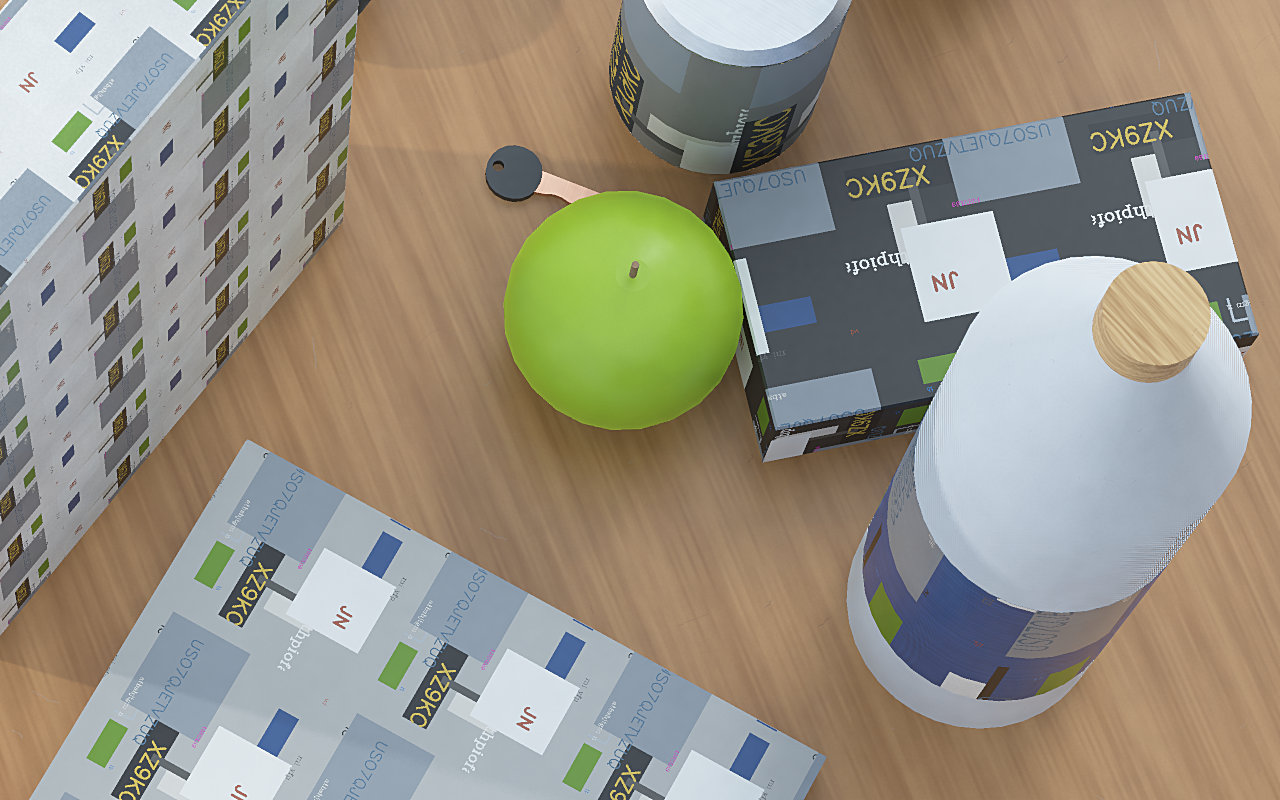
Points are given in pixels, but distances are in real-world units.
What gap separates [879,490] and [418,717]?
0.184 meters

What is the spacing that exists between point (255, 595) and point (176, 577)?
27 millimetres

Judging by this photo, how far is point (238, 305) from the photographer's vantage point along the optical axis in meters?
1.459

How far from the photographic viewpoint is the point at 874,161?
150.2 centimetres

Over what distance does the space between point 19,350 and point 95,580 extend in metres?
0.242

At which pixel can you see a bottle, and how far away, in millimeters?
(1047, 487), 1255 millimeters

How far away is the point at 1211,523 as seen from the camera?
151.5 cm

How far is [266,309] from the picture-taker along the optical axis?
1.502 m

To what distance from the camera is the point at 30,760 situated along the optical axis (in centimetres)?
145.4

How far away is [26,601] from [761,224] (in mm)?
278

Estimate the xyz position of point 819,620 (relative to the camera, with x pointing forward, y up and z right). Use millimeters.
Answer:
(1492, -75, 61)

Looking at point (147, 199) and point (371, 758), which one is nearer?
point (147, 199)

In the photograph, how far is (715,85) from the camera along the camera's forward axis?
1.455 metres

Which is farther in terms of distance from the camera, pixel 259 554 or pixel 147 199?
pixel 259 554

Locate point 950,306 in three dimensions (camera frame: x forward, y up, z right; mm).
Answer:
(1489, 32, 105)

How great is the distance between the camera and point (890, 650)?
1.453m

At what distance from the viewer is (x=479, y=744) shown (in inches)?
56.72
